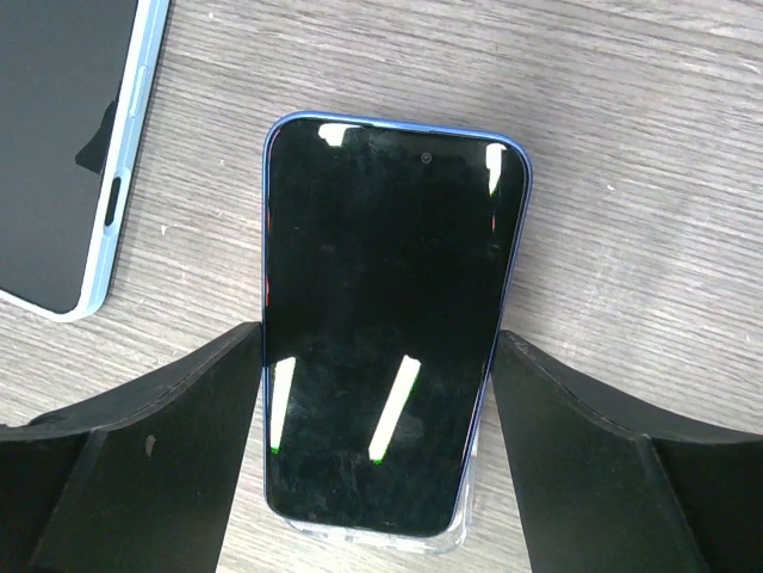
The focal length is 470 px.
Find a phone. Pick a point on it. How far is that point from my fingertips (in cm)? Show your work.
Where the fingertips would meet: at (374, 342), depth ≈ 14.9 cm
Phone: at (394, 220), depth ≈ 13.1 cm
Ahead = object depth - fingertip depth = 13.1 - 14.9 = -1.8 cm
Right of the fingertips ≈ 0.6 cm
Down from the fingertips ≈ -3.6 cm
Straight-line distance = sqrt(ahead^2 + right^2 + down^2) = sqrt((-1.8)^2 + 0.6^2 + (-3.6)^2) = 4.1 cm
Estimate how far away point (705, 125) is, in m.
0.139
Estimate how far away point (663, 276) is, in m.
0.150
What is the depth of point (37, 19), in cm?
15.8
